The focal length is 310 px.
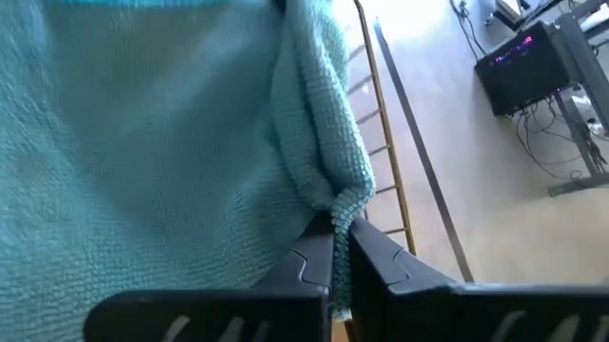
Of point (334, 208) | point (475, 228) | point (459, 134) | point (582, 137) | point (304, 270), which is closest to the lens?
point (304, 270)

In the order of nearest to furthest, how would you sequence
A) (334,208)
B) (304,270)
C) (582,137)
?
(304,270) < (334,208) < (582,137)

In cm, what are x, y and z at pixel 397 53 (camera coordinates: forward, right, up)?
(196.9, 56.3, 75.7)

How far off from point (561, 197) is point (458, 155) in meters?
1.151

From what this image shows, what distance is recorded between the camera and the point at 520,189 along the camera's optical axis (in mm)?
2113

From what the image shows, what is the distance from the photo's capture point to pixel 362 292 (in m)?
0.076

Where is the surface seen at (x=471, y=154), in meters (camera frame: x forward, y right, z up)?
(1.979, 1.043, 0.114)

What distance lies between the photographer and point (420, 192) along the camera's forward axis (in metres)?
1.632

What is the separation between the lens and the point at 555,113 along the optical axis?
256.0 cm

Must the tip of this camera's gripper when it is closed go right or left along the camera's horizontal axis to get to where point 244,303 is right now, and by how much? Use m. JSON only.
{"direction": "left", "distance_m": 0.018}

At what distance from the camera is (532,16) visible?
2.616m

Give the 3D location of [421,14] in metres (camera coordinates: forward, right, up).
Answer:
(2.284, 0.832, 1.172)

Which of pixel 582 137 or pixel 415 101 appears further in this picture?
pixel 582 137

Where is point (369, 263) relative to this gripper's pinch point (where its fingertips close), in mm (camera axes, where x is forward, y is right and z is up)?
(-40, 3, -2)

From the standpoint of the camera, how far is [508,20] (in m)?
2.763

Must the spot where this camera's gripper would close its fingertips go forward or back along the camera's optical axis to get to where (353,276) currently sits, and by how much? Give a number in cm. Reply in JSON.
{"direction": "back", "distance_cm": 2.5}

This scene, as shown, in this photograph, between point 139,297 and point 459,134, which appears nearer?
point 139,297

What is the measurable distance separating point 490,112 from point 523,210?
2.429 ft

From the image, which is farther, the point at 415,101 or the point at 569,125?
the point at 569,125

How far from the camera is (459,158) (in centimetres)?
189.6

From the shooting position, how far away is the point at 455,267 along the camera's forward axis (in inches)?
61.85

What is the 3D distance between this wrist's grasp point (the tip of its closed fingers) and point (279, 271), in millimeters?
47

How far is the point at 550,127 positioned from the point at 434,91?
1.298m

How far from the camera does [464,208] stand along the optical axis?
5.756ft

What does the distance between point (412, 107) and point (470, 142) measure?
1.667 ft

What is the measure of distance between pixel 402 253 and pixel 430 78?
221.9 cm

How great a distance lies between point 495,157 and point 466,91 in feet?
1.670
